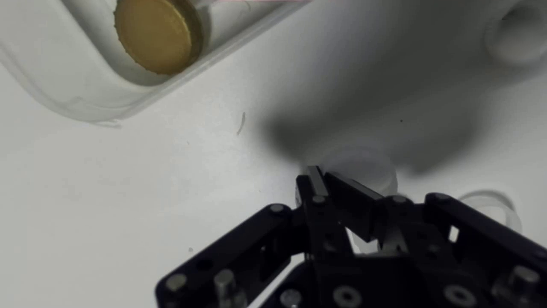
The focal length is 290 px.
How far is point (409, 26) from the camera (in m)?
0.14
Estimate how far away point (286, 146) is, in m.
0.16
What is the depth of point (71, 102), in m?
0.12
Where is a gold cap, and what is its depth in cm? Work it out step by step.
Position in the image: (158, 24)
Edges: (119, 37), (203, 37)
Apparent span = 203 − 119 = 84 px
True span ≈ 3.8 cm
Distance = focal length × true span ÷ apparent span = 290 × 3.8 ÷ 84 = 13.1 cm
